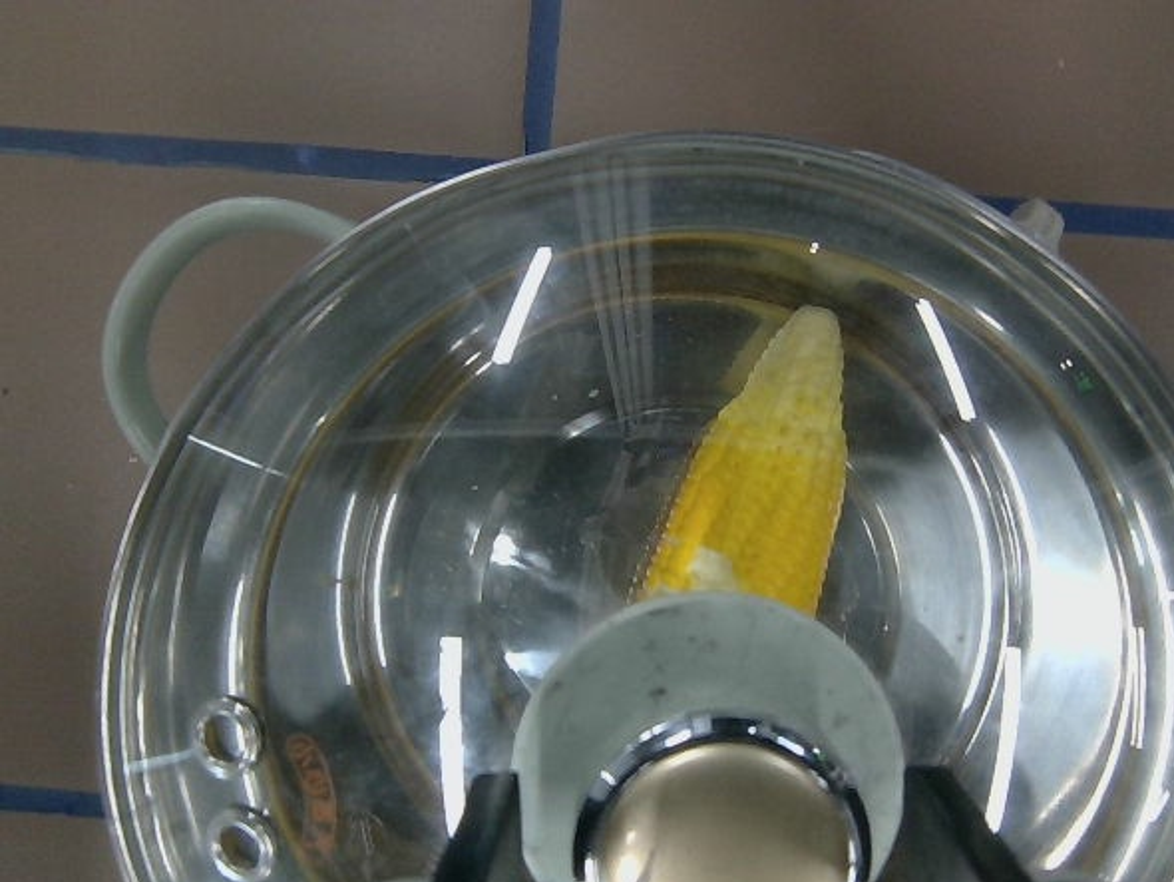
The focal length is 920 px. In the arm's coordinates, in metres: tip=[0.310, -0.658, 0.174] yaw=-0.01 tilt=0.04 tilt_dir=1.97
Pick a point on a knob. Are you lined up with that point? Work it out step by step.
Knob: at (717, 845)
Where the gripper would land: (711, 817)
Offset right in the picture ≈ -0.001 m
Offset up in the picture ≈ 0.006 m (measured in the arm's xy plane; from this camera angle, the point appears below the landing spot)
Picture right, in the arm's axes = (cos(yaw), sin(yaw)) = (cos(-0.01), sin(-0.01)) = (1.000, -0.010)
Picture up, in the arm's axes = (-sin(yaw), cos(yaw)) = (0.010, 1.000)
Move = offset right × picture right + offset up × picture up = -0.001 × (1.000, -0.010) + 0.006 × (0.010, 1.000) = (-0.001, 0.006) m
New position = tip + move = (0.310, -0.658) + (-0.001, 0.006) = (0.309, -0.652) m
Distance to move = √((-0.001)² + 0.006²) = 0.006 m
Lined up (within 0.02 m)? 0.006 < 0.02, so yes
